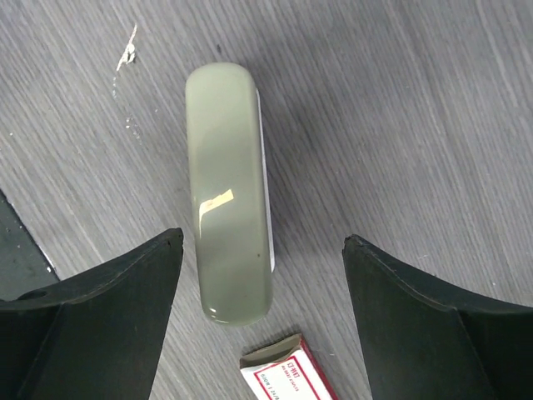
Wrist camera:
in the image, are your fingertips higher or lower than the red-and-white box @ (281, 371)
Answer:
Higher
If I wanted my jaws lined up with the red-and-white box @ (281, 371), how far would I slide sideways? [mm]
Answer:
Right by 11 mm
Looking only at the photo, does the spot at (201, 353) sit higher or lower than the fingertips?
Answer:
Lower
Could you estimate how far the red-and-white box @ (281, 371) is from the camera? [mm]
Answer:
184 mm
